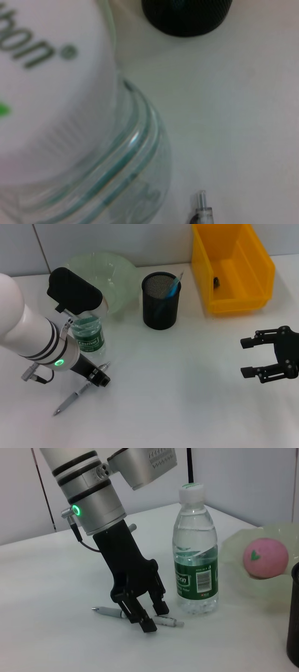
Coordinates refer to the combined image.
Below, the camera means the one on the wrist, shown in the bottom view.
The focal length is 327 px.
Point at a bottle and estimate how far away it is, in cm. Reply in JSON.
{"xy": [196, 556], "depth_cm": 42.1}
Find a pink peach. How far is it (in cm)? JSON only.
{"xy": [265, 558], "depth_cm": 50.4}
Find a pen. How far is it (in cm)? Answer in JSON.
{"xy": [107, 611], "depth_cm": 51.1}
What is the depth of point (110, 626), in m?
0.477
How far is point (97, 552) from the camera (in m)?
0.723
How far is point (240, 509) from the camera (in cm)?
78.8
